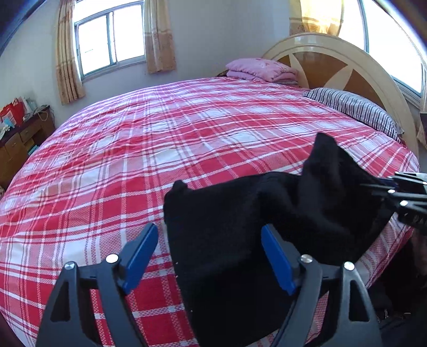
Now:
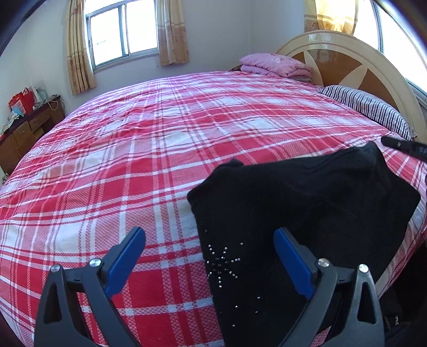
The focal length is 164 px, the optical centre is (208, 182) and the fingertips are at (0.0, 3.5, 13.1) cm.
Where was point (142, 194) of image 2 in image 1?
[139, 212]
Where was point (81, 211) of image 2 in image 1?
[83, 228]
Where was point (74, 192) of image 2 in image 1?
[75, 210]
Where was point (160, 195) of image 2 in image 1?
[155, 213]
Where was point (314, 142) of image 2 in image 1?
[295, 153]
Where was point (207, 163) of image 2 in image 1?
[194, 180]
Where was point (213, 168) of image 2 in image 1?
[200, 185]
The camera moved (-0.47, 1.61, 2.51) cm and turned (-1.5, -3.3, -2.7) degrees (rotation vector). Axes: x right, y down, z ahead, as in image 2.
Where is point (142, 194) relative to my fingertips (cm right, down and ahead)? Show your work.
Match in image 1: (139, 212)
Lens distortion: too large to triangulate
Depth by eye ~ 18.1 cm
Right of the camera ~ -7.7 cm
Down from the camera ~ 1.4 cm
From the fingertips = (right, down, depth) - fingertips = (-7.7, 1.4, 18.1) - (0.0, 3.5, 13.1) = (-7.7, -2.1, 5.0) cm
Would closing now pinch that exact spot? no
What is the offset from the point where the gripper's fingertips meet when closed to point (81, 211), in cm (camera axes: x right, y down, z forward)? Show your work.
Match in image 1: (83, 228)
Lens distortion: too large to triangulate
Depth by eye ~ 16.3 cm
Right of the camera ~ -16.5 cm
Down from the camera ~ 3.7 cm
From the fingertips = (right, down, depth) - fingertips = (-16.5, 3.7, 16.3) - (0.0, 3.5, 13.1) = (-16.5, 0.2, 3.2) cm
Would closing now pinch that exact spot? no
